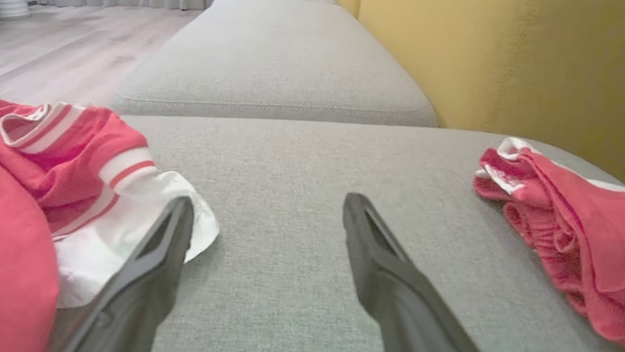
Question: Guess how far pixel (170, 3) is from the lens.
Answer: 3.389m

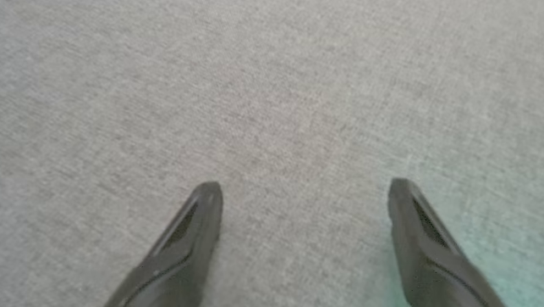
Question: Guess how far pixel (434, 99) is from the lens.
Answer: 0.141m

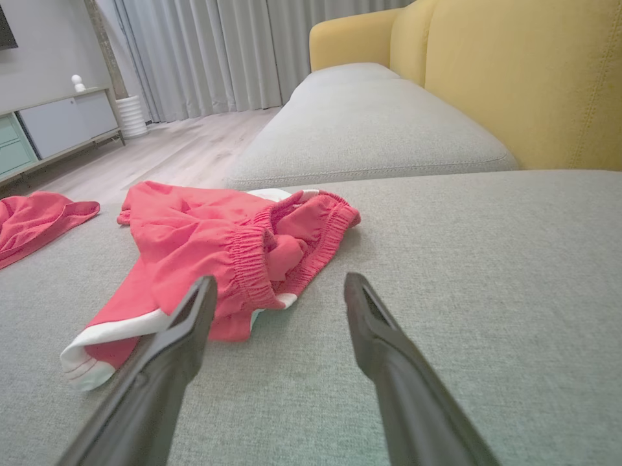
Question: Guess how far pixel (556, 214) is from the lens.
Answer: 0.305m

